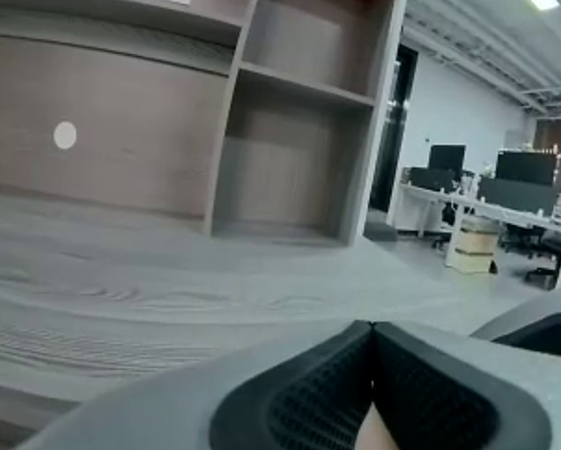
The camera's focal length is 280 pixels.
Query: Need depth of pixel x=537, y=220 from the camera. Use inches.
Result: Approximately 61.5 inches.
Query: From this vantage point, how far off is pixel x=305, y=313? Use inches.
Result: Approximately 11.0 inches.
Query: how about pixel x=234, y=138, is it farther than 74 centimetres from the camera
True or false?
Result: False.
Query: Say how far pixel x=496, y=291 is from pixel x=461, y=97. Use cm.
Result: Approximately 299.5 centimetres.
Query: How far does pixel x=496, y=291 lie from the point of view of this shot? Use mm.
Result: Approximately 2055 millimetres.
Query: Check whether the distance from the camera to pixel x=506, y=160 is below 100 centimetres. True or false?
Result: False.
